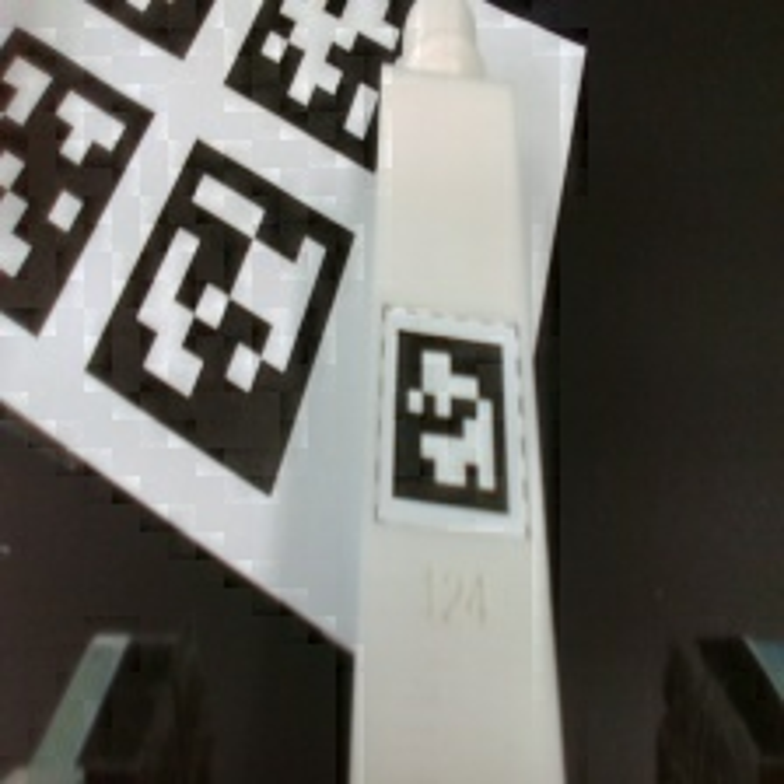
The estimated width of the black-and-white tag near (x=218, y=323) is 0.047m.
